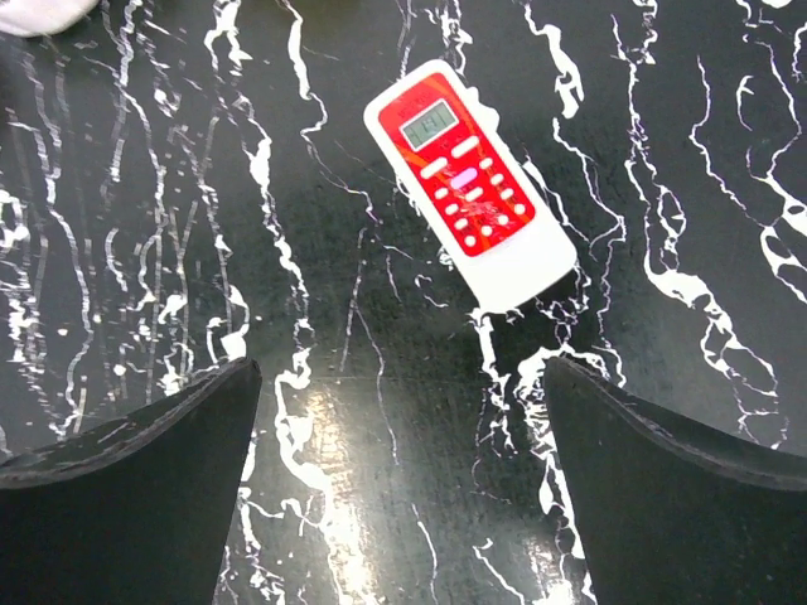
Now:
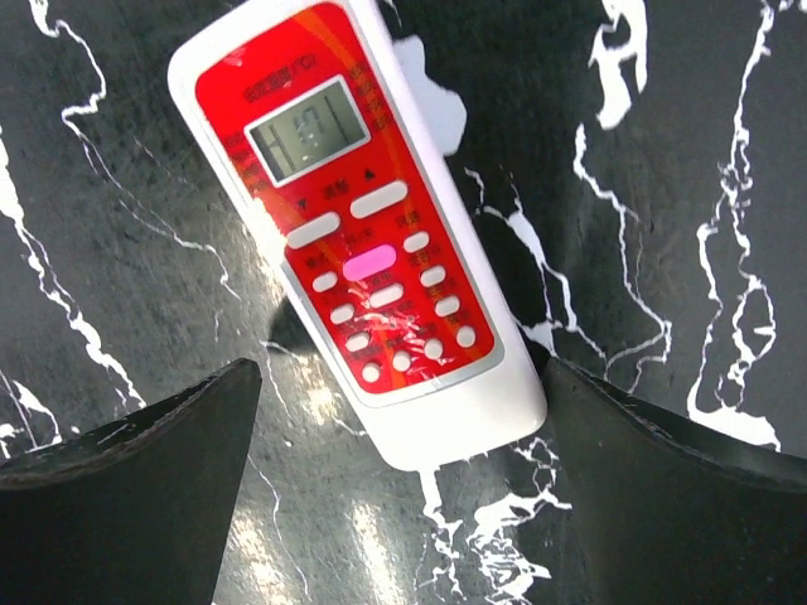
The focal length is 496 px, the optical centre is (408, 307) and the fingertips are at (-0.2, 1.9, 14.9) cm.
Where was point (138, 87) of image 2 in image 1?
[342, 118]
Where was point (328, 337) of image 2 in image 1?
[443, 224]
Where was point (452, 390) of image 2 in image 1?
[516, 243]
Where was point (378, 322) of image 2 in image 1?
[471, 210]
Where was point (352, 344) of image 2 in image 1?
[457, 225]
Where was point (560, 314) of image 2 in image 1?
[558, 215]
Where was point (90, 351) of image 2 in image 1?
[282, 260]
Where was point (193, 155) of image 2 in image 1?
[363, 147]
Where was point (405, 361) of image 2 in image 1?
[488, 229]
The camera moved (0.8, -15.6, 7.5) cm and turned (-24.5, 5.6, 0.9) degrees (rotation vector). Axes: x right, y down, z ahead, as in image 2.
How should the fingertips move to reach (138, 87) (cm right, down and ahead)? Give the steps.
Match in image 1: (342, 118)
Lens distortion: small
Corrected for the turn = (342, 118) rotated by (24.5, -5.6, -0.9) degrees = (254, -203)
Disparity in y = -203 − 87 = -290 px
Pixels from centre = -203 − 307 = -510 px
Depth = (focal length × move down − pixels from centre × move ahead) ÷ disparity = (496 × (-15.6) − (-510) × 7.5) ÷ (-290) = (-7737.6 − (-3825)) ÷ (-290) = -3912.6 ÷ (-290) = 13.5 cm
Right of the camera ≈ -7.5 cm
Down from the camera ≈ -6.1 cm
Offset = (right, down, depth) − fingertips = (-7.5, -6.1, 13.5) − (-0.2, 1.9, 14.9) = (-7.3, -8.0, -1.4) cm
Is that point where the fingertips would close? no
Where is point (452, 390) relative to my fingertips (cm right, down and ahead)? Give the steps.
Match in image 1: (516, 243)
Lens distortion: small
Corrected for the turn = (516, 243) rotated by (24.5, -5.6, -0.9) degrees = (476, 1)
Disparity in y = 1 − 390 = -389 px
Pixels from centre = 1 − 307 = -306 px
Depth = (focal length × move down − pixels from centre × move ahead) ÷ disparity = (496 × (-15.6) − (-306) × 7.5) ÷ (-389) = (-7737.6 − (-2295)) ÷ (-389) = -5442.6 ÷ (-389) = 14.0 cm
Right of the camera = (x − centre x) × depth ÷ focal length = (452 − 408) × 14.0 ÷ 496 = 1.2 cm
Down from the camera = (y − centre y) × depth ÷ focal length = (390 − 307) × 14.0 ÷ 496 = 2.3 cm
Offset = (right, down, depth) − fingertips = (1.2, 2.3, 14.0) − (-0.2, 1.9, 14.9) = (1.4, 0.4, -0.9) cm
Is that point where the fingertips would close? yes
